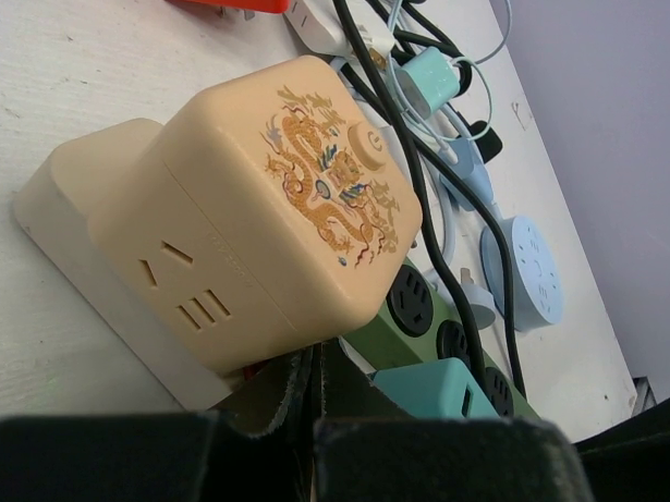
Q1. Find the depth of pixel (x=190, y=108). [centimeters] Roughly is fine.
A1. 8 cm.

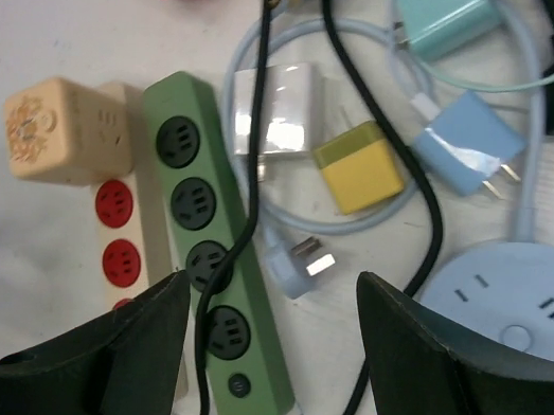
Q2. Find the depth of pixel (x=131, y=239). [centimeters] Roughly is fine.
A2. 30 cm.

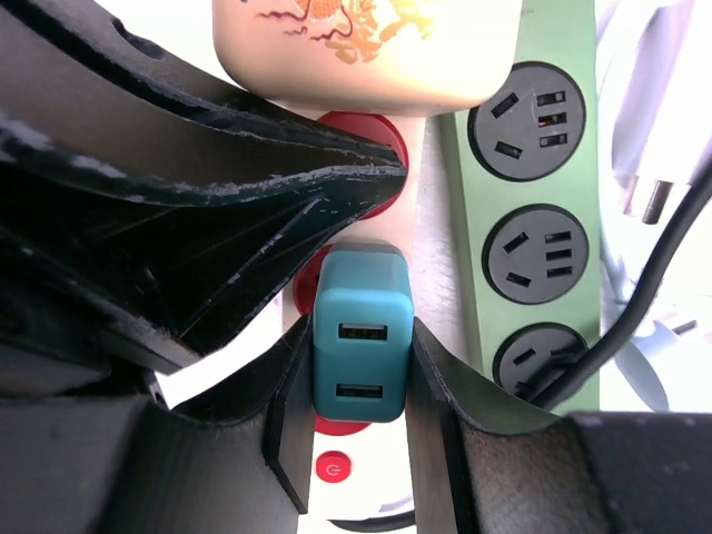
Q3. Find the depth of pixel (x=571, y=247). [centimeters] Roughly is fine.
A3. 16 cm.

